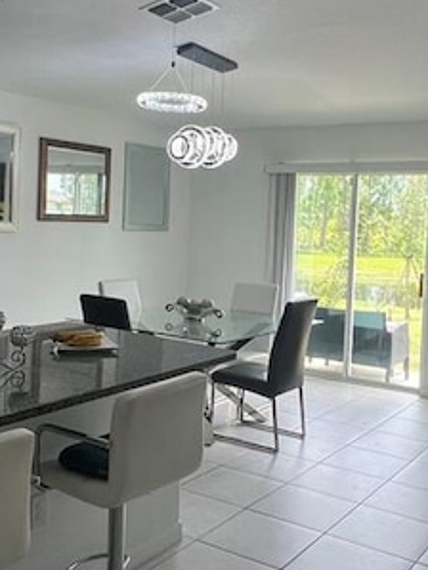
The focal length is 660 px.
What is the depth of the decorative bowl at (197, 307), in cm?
462.9
